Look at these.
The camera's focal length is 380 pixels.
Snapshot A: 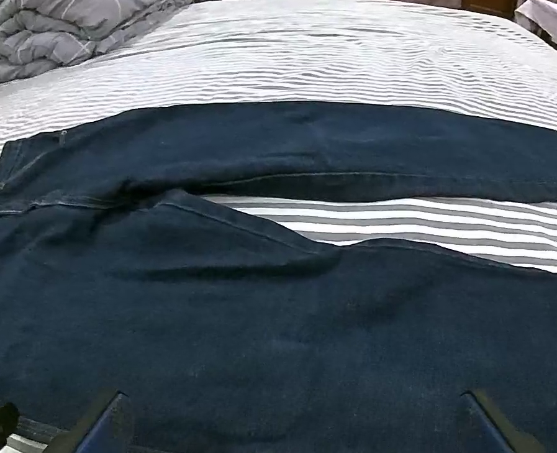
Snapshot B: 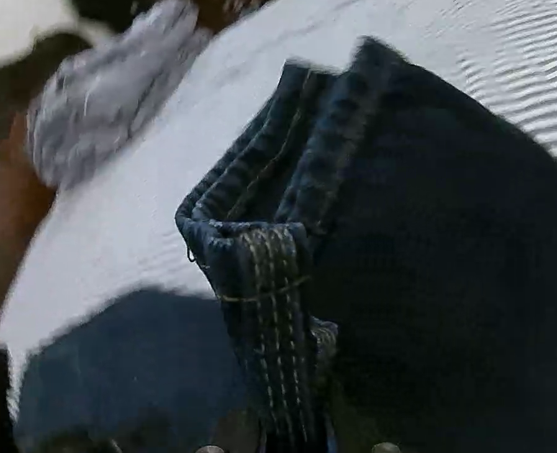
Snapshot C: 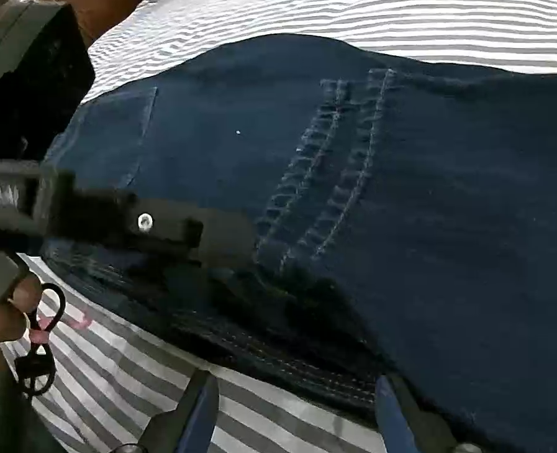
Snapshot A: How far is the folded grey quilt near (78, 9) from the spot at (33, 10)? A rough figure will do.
I get 17 cm.
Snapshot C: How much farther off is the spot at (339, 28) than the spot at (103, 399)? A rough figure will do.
15 cm more distance.
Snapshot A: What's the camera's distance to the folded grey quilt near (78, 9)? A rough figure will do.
Around 80 cm.
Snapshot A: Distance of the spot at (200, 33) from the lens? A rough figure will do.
Around 90 cm.
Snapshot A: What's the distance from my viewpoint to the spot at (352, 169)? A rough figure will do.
35 cm or so.
